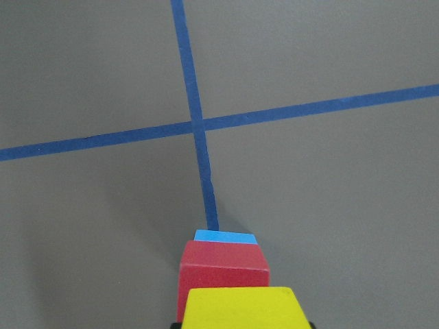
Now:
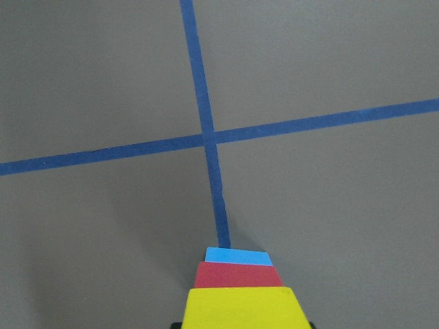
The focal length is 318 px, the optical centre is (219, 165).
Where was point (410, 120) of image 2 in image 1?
[389, 108]
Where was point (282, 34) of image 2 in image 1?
[268, 25]
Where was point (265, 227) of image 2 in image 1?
[251, 211]
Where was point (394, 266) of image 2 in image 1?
[374, 247]
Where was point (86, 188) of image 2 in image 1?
[79, 173]
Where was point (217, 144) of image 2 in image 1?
[206, 131]
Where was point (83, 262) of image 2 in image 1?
[77, 244]
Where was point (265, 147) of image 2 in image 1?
[251, 133]
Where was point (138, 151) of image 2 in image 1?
[129, 138]
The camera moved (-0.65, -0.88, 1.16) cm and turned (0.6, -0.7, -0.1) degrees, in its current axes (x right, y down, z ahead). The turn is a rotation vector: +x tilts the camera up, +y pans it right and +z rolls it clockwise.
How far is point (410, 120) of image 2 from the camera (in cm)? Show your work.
Same point in image 1: (389, 108)
Lens distortion: small
Without the rotation = (389, 108) rotated by (-0.6, 0.7, 0.1) degrees = (394, 111)
Disparity in x = 394 - 410 = -16 px
Pixels from centre = 394 - 219 = 175 px
Depth = (focal length · move right - pixels from centre · move ahead) / disparity = (318 · (-0.65) - 175 · 1.16) / (-16) = (-206.7 - 203) / (-16) = -409.7 / (-16) = 25.6 cm
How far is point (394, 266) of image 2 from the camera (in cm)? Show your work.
Same point in image 1: (374, 247)
Lens distortion: small
Without the rotation = (374, 247) rotated by (-0.6, 0.7, 0.1) degrees = (379, 251)
Disparity in x = 379 - 394 = -15 px
Pixels from centre = 379 - 219 = 160 px
Depth = (focal length · move right - pixels from centre · move ahead) / disparity = (318 · (-0.65) - 160 · 1.16) / (-15) = (-206.7 - 185.6) / (-15) = -392.3 / (-15) = 26.2 cm
